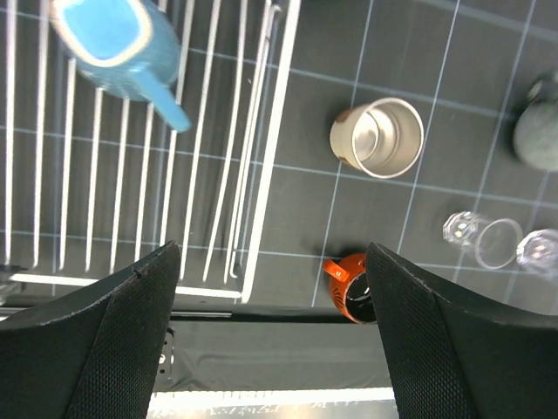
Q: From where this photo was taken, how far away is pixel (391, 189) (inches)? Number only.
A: 17.5
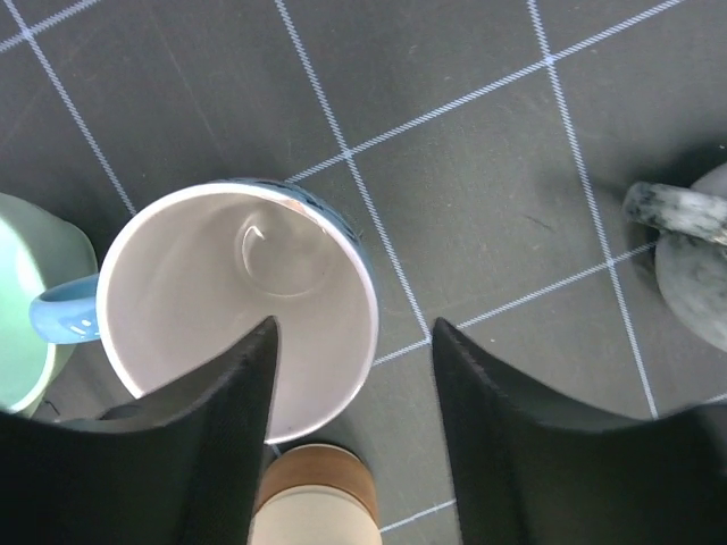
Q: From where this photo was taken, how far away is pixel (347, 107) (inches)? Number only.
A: 8.3
